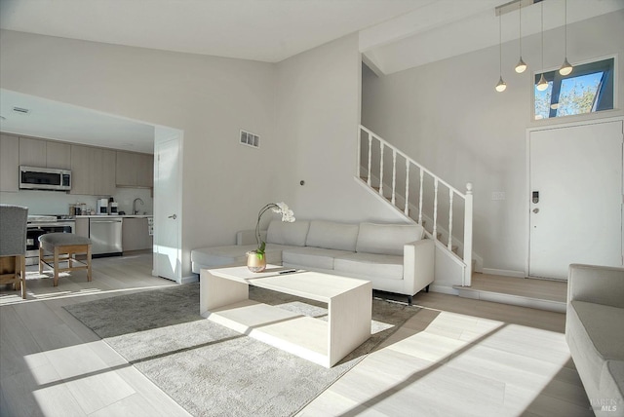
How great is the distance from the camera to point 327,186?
4.71 m

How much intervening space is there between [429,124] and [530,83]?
1403 mm

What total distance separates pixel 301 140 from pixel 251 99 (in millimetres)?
1064

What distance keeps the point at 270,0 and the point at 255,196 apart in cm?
277

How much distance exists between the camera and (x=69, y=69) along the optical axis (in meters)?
3.07

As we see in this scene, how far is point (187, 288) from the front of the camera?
144 inches

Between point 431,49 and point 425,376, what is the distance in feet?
16.1

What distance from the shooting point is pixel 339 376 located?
1754 millimetres

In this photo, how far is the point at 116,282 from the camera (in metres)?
3.98

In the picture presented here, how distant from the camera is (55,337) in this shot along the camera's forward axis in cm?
225

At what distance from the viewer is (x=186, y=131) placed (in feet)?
13.2

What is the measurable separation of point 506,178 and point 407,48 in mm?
2661

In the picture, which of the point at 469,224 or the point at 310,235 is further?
the point at 310,235

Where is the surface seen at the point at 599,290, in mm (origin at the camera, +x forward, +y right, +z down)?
(1885, 1833, 526)

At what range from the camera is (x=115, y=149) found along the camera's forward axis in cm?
660

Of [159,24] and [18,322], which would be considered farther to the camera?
[159,24]

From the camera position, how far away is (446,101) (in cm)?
478

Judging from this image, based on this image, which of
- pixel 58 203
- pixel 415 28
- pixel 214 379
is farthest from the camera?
pixel 58 203

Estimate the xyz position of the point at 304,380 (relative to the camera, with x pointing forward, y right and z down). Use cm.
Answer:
(171, -4, 100)

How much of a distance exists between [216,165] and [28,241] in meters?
3.76

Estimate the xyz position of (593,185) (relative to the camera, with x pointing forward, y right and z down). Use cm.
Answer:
(372, 355, -29)

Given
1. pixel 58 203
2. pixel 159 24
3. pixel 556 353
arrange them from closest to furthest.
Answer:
pixel 556 353
pixel 159 24
pixel 58 203

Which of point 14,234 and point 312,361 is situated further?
point 14,234
